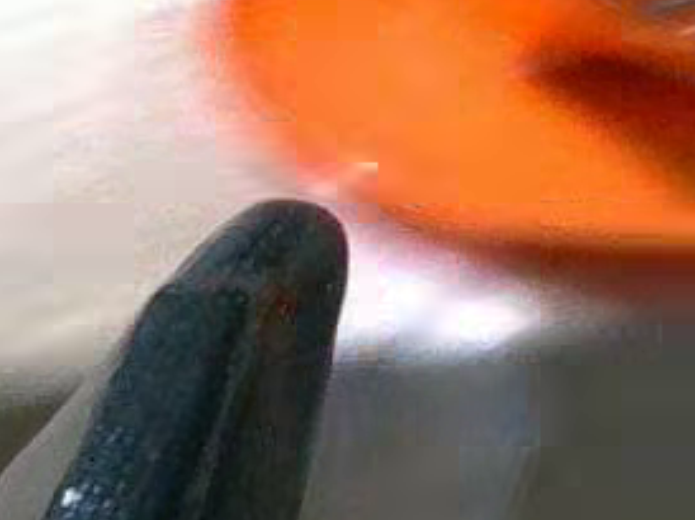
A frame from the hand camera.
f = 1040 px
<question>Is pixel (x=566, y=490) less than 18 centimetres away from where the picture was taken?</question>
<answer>no</answer>
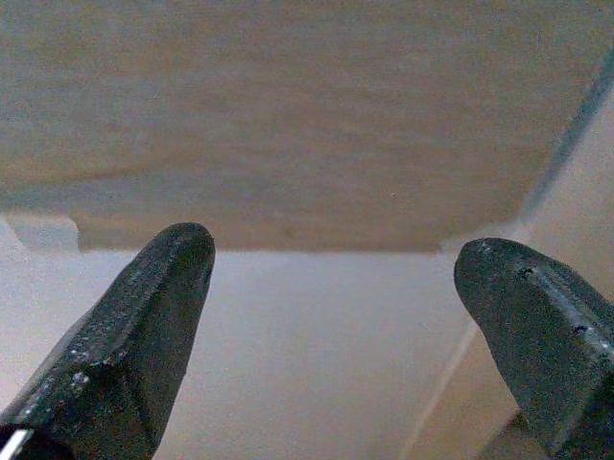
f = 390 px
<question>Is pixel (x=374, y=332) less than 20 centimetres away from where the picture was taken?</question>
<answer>no</answer>
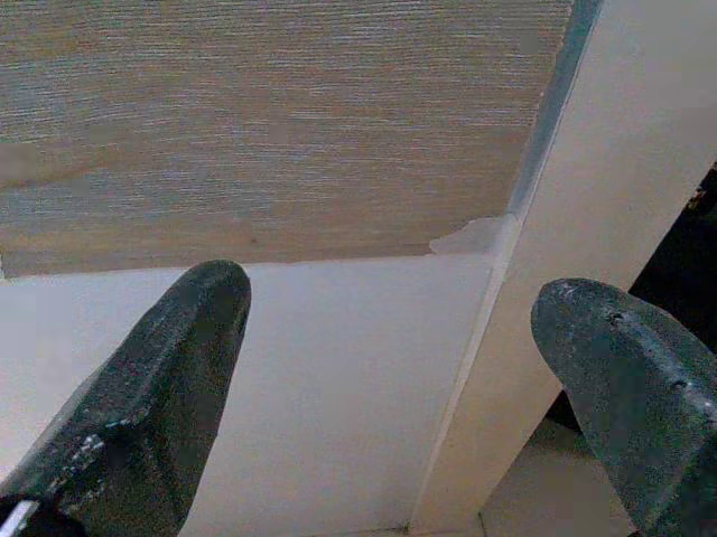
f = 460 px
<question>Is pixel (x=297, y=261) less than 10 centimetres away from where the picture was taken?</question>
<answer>no</answer>
